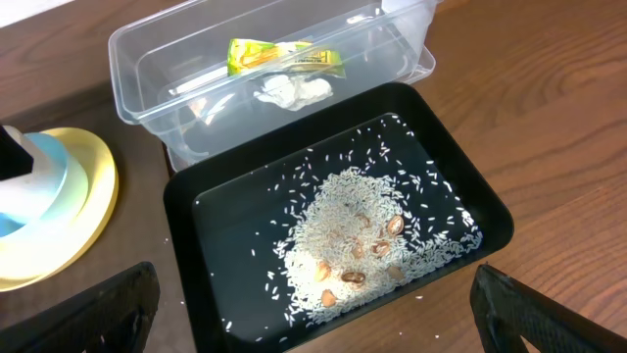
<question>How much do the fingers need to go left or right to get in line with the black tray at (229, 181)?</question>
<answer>Left by 3.4 inches.</answer>
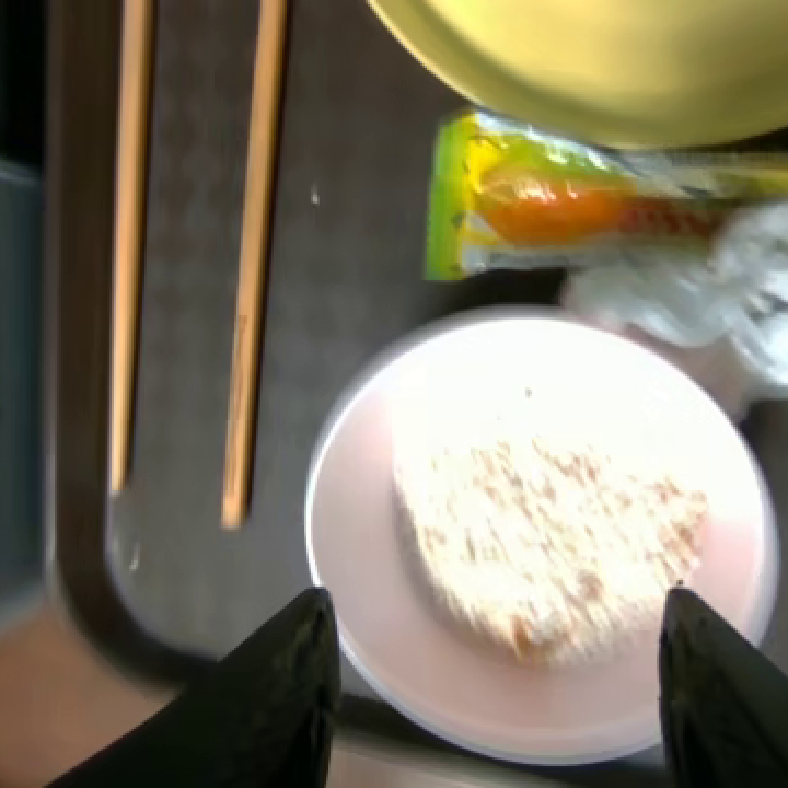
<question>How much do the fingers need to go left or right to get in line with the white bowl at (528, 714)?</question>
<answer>Right by 0.4 inches.</answer>
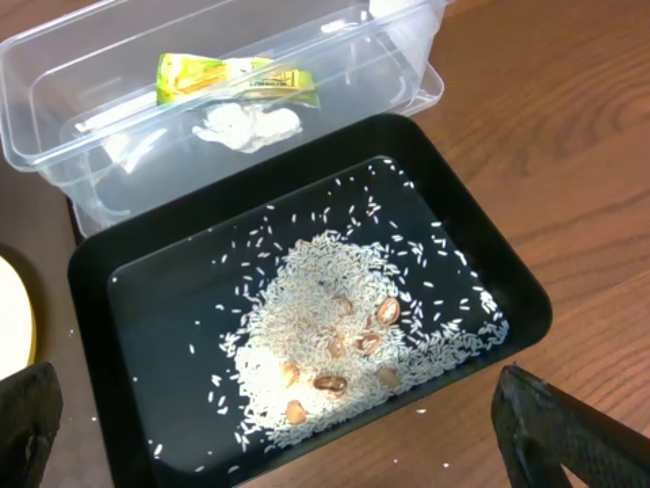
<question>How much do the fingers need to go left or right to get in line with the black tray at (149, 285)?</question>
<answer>Left by 3.6 inches.</answer>
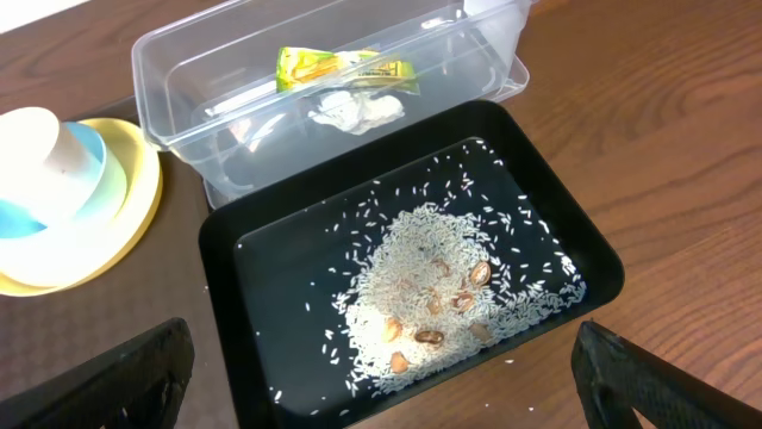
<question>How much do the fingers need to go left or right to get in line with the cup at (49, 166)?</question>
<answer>Left by 10.0 inches.</answer>
